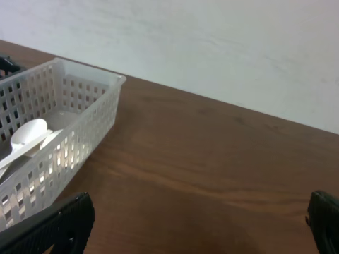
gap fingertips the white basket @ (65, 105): 15 inches
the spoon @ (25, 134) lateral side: Left
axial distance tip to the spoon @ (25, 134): 8 inches
